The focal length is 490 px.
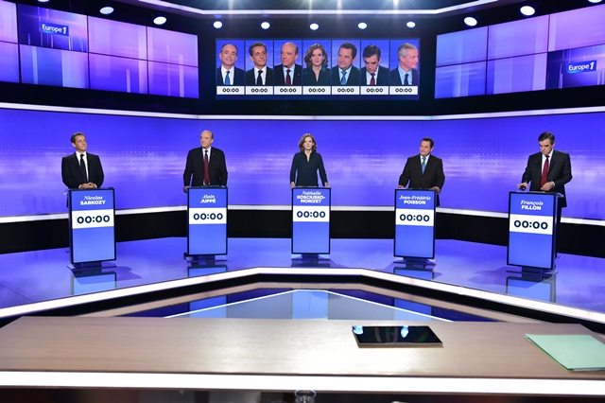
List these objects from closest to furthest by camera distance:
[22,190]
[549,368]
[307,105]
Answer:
[549,368], [22,190], [307,105]

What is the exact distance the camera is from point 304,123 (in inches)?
282

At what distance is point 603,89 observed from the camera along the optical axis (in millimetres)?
5430

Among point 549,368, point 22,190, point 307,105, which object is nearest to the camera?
point 549,368

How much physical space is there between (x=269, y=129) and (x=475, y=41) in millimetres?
3074

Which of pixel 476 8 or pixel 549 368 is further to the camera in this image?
pixel 476 8

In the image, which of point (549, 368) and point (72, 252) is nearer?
point (549, 368)

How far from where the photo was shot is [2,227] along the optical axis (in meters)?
5.73

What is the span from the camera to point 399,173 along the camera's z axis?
721cm

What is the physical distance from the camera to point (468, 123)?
682 cm

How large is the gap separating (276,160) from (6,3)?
3.79 m

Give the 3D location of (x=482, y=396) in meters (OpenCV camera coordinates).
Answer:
(0.50, 0.55, 1.37)

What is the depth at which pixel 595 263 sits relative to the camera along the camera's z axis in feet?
17.9

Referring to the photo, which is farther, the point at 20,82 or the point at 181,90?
the point at 181,90

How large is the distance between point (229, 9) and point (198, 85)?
1.15m

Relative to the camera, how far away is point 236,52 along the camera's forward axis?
6.94 m

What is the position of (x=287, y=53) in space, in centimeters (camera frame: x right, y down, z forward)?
(-21, -209, 690)

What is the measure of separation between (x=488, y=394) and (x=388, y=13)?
618 cm

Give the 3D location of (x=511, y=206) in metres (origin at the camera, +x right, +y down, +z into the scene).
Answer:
(2.12, 0.05, 4.95)

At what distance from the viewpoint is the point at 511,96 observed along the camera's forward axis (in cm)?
620

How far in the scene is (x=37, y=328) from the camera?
5.17 ft

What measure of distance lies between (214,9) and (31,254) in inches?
153

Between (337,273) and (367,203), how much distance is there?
231 centimetres
